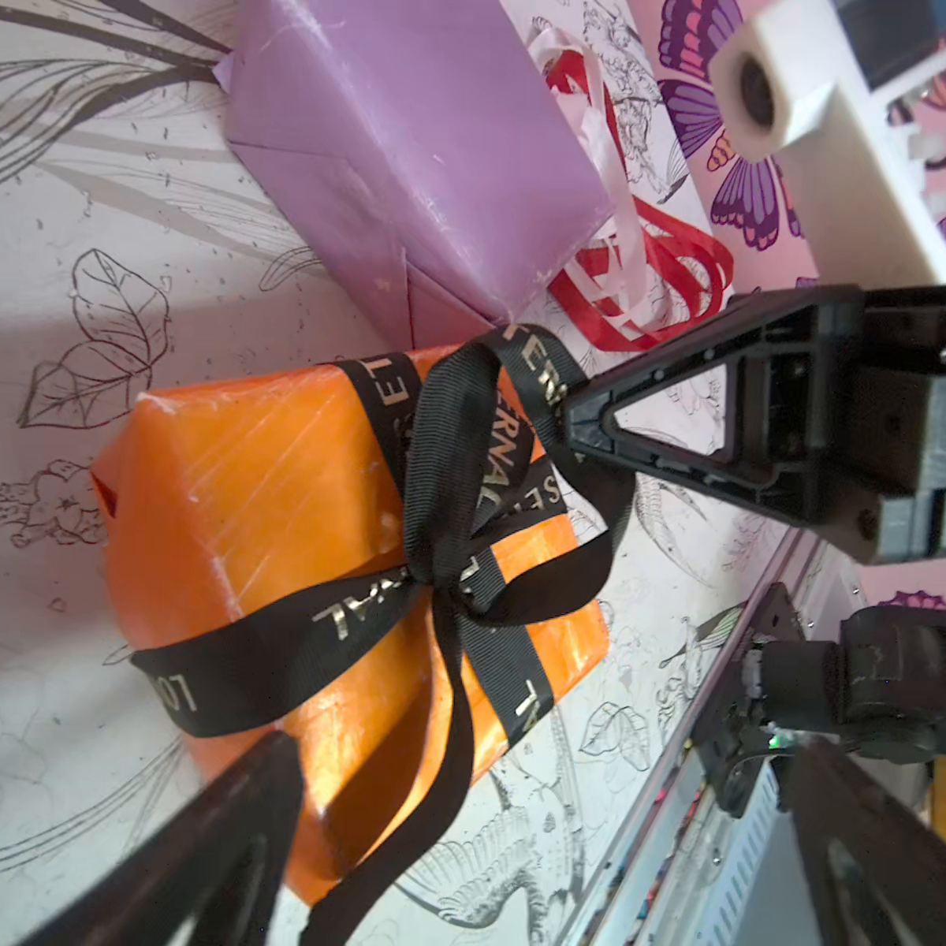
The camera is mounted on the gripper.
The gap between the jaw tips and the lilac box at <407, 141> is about 8.2in.
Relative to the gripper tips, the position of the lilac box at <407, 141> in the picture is higher.
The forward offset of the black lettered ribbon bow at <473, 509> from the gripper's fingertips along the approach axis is 3.1in.
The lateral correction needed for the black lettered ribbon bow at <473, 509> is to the left.
